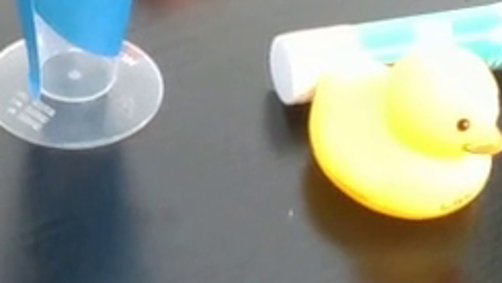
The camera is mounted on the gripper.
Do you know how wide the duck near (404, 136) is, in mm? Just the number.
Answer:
48
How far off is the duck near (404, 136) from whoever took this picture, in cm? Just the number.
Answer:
30.8
